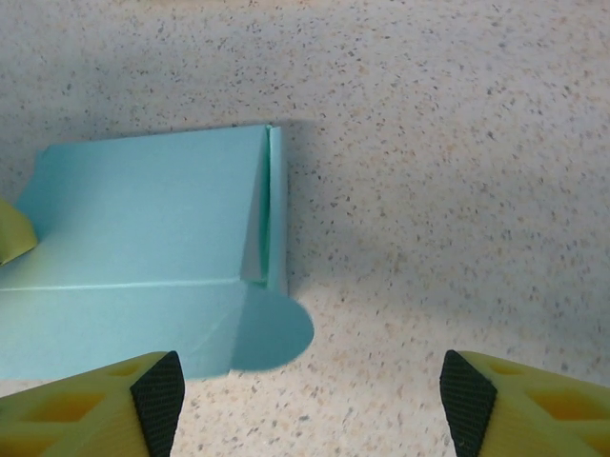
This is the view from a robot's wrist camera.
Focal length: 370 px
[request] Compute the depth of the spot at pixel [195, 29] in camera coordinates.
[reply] It's roughly 29.0cm from the lens.
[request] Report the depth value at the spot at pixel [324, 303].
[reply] The camera is 23.0cm from the spot at pixel [324, 303].
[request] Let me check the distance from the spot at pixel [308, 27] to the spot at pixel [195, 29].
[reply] It comes to 8.9cm.
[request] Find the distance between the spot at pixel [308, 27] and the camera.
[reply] I'd say 27.7cm.
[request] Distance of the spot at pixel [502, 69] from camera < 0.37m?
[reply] yep
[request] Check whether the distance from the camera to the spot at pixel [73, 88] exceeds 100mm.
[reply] yep
